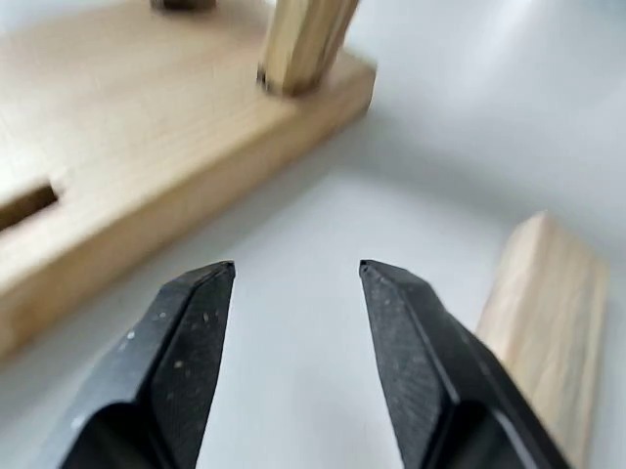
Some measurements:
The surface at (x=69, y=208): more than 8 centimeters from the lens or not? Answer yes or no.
yes
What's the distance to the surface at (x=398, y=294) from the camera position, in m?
0.069 meters.
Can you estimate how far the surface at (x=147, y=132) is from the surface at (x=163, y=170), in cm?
roughly 2.6 centimeters
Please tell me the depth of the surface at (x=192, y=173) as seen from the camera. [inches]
About 5.0 inches from the camera.
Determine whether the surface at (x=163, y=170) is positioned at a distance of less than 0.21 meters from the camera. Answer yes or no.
yes
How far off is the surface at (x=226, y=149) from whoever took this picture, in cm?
Roughly 13.8 centimeters.
